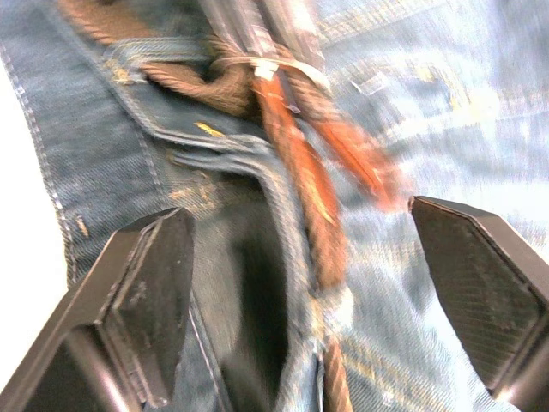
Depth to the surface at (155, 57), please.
0.127 m.
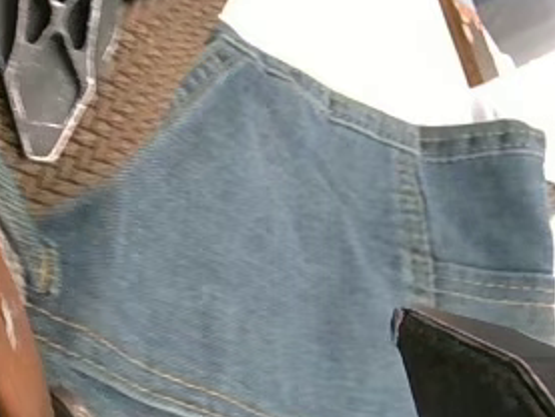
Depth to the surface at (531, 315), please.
0.331 m.
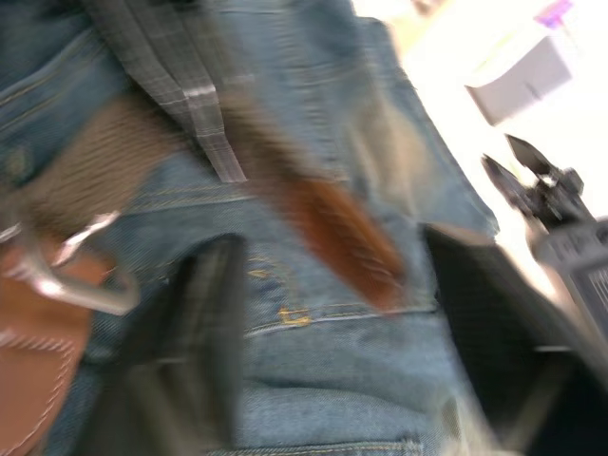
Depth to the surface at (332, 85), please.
0.307 m.
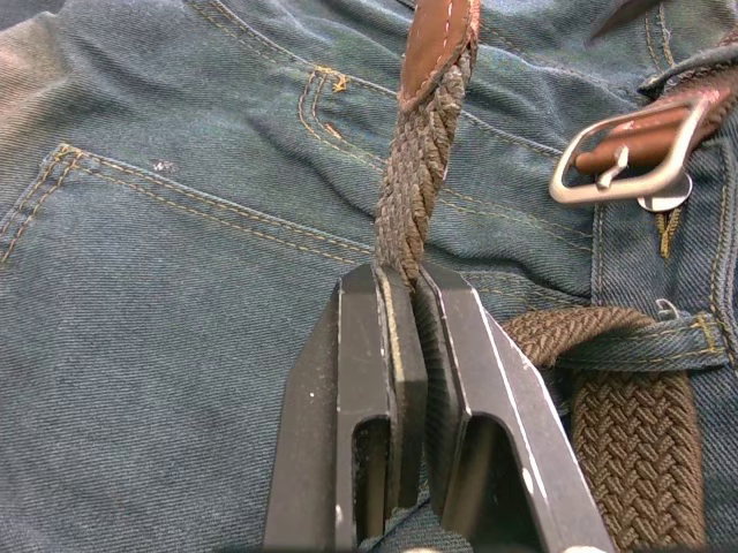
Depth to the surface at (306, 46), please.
0.213 m.
